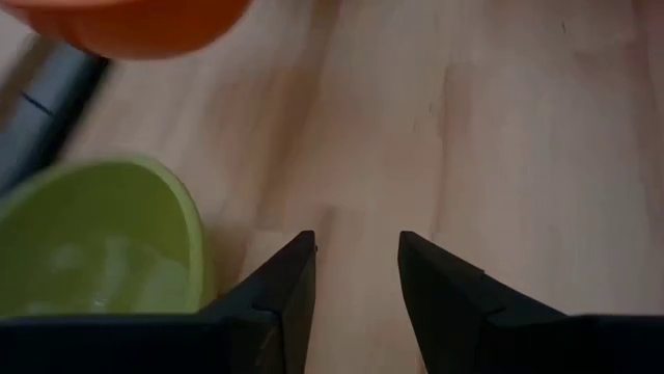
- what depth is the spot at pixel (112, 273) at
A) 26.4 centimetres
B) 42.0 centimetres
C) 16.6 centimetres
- A
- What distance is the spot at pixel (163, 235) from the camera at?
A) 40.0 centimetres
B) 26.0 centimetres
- B
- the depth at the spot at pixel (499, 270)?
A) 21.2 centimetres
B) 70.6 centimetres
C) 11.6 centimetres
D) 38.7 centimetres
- A
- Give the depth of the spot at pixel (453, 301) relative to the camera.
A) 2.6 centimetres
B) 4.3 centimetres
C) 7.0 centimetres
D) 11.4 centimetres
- C
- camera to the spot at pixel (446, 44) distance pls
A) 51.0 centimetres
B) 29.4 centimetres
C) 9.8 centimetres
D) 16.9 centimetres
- B
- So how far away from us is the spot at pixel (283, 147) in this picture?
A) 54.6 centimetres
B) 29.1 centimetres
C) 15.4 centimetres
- B
